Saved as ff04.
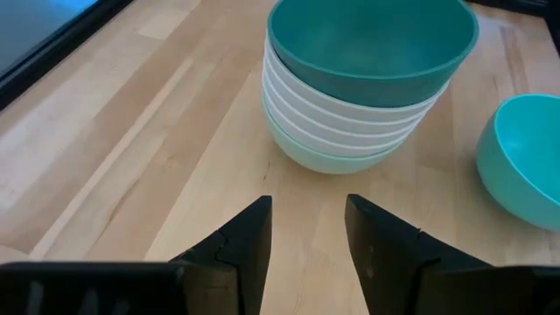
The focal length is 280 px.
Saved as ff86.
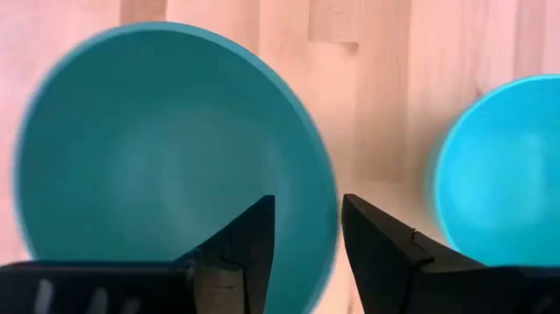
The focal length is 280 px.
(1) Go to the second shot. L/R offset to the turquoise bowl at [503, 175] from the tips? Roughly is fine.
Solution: right by 19cm
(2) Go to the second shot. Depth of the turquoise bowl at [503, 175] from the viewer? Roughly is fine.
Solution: 26cm
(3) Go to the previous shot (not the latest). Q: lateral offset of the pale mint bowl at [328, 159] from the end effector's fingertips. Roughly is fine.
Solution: right by 3cm
